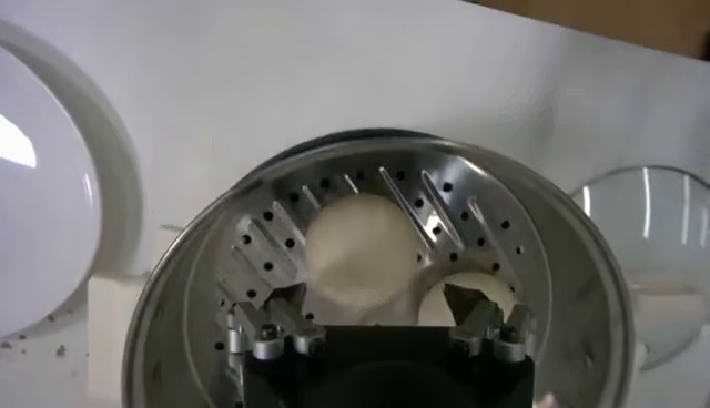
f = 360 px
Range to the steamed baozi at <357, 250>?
21.2 cm

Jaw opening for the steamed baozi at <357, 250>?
6.9 cm

